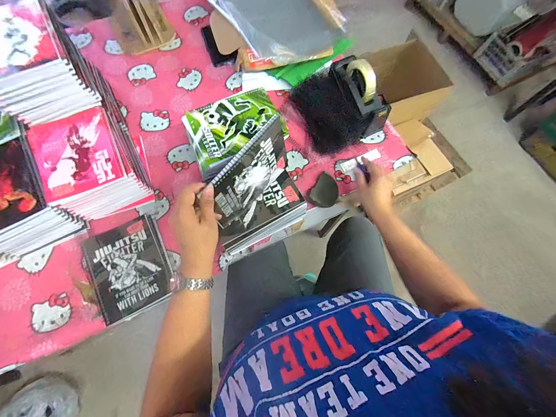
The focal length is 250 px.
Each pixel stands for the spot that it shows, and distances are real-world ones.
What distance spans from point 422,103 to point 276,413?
1663mm

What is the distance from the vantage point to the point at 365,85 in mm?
623

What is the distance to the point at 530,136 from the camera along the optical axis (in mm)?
1472

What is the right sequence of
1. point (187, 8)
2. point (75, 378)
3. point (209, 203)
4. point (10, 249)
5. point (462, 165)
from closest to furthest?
point (209, 203) → point (10, 249) → point (187, 8) → point (75, 378) → point (462, 165)

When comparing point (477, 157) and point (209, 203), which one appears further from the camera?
point (477, 157)

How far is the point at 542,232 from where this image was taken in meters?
1.425

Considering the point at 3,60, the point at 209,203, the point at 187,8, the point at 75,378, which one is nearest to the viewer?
the point at 209,203

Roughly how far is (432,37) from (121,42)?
6.253 ft

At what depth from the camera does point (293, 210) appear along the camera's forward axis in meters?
0.535

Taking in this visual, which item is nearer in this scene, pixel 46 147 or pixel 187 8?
pixel 46 147

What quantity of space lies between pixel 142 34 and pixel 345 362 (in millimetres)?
944

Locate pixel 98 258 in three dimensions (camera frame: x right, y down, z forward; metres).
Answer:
(-0.400, 0.111, 0.548)

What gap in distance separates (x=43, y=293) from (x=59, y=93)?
17.07 inches

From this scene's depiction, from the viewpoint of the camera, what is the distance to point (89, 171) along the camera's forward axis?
1.675 feet

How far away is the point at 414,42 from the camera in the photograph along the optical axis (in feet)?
3.801

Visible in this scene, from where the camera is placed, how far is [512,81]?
1.413m

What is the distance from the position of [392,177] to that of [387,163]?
4.2cm

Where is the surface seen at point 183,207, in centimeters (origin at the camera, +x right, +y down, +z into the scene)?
(-13.5, -0.2, 35.0)

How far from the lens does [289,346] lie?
27.2 cm

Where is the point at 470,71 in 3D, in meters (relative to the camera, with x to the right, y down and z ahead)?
(1.229, -0.873, 1.571)

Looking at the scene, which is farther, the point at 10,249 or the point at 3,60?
the point at 10,249

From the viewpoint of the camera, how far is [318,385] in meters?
0.229

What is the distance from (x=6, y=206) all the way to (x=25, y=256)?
14.8 centimetres
